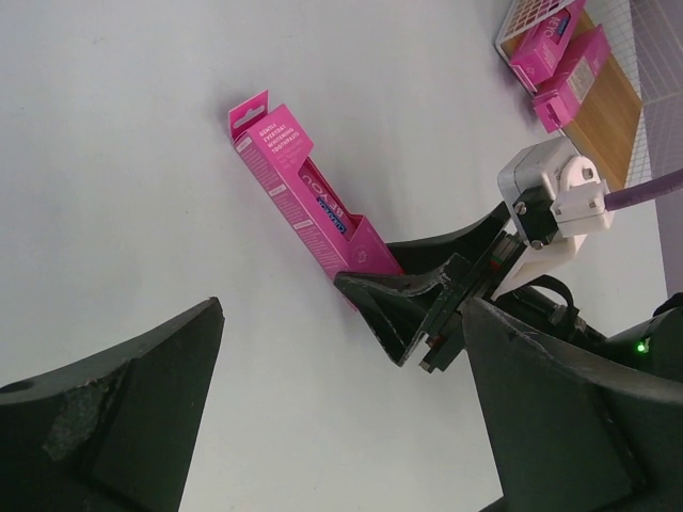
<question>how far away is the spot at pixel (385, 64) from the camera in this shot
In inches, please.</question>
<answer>14.9 inches.</answer>
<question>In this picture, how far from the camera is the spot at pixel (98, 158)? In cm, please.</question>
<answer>24.8 centimeters.</answer>
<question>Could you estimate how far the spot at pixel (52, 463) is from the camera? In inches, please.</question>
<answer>2.6 inches.</answer>
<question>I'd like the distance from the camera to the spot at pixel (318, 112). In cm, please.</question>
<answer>33.5 centimeters.</answer>
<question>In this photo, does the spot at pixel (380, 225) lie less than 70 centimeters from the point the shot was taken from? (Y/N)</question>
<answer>Y.</answer>
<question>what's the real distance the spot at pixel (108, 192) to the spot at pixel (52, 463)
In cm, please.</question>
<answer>22.0 centimeters.</answer>
